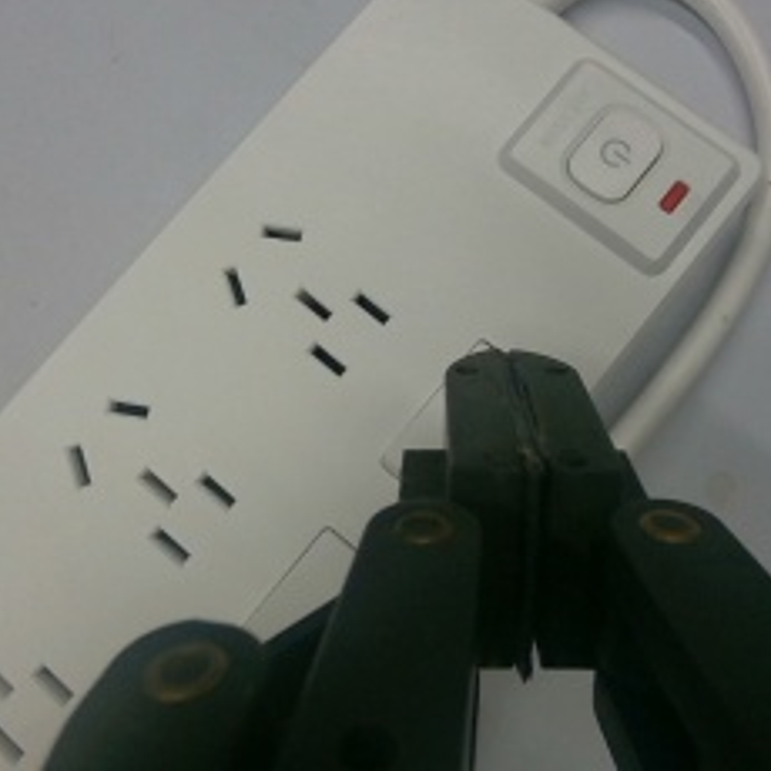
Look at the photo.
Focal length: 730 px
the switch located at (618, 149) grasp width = 1.3 cm
